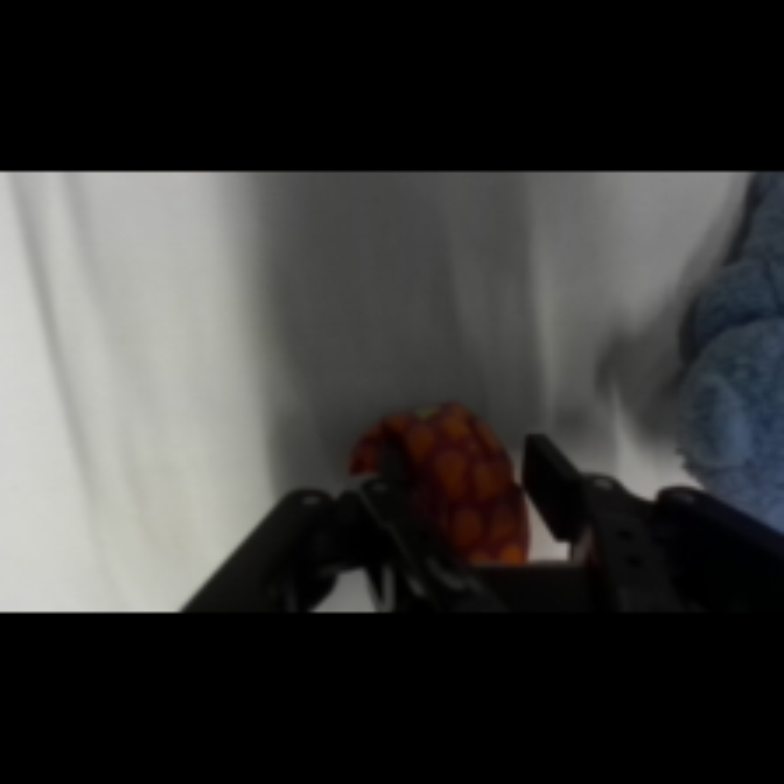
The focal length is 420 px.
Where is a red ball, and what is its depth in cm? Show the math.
Location: (446, 474)
Endpoints: (383, 419), (527, 531)
Span in the image = sqrt((527 - 383)^2 + (531 - 419)^2) = 182 px
Physical span: about 6.0 cm
Depth = focal length * physical span / span in the image = 420 * 6.0 / 182 = 13.8 cm
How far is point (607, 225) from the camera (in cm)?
17.0
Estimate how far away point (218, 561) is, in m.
0.180
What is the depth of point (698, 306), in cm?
16.5
